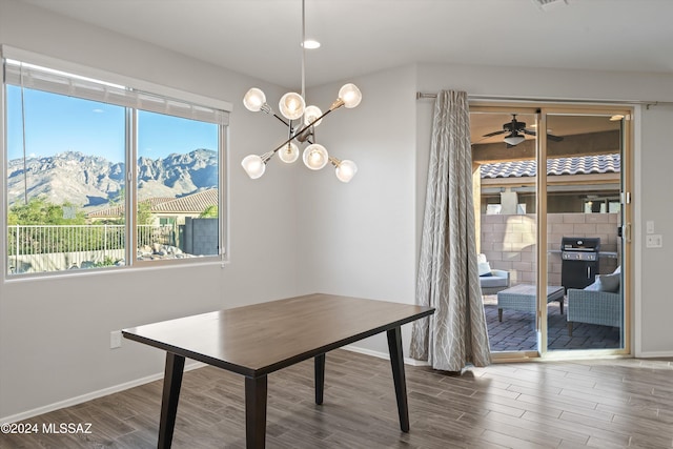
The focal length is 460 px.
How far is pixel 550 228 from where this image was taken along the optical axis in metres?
4.05

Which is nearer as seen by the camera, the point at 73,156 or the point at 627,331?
the point at 73,156

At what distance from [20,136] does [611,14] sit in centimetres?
380

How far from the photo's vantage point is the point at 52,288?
292cm

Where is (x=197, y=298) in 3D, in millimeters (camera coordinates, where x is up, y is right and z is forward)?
(-612, -1157, 3791)

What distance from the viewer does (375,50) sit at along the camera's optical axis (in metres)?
3.60

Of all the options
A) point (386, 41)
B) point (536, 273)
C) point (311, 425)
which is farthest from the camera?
point (536, 273)

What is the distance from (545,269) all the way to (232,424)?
2.88 m

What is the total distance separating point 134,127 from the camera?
3.42 metres

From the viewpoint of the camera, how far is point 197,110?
150 inches

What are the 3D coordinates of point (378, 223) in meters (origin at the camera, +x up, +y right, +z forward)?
(0.01, 0.38, 4.15)

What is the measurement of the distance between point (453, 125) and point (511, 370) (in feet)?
6.75

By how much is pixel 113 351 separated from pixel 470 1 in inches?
131

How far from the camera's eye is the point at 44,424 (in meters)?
2.72

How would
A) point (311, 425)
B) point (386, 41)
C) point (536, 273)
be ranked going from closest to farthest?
point (311, 425), point (386, 41), point (536, 273)

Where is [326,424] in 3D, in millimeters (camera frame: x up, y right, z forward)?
(-1206, -60, 2754)

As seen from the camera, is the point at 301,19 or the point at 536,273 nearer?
the point at 301,19

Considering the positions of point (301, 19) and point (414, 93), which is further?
point (414, 93)

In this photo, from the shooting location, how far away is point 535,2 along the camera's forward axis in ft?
8.91

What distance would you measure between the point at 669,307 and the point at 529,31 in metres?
2.81

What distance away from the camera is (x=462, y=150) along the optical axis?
3.78 metres

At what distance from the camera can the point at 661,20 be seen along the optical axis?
118 inches

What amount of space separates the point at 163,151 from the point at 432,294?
2.48 metres
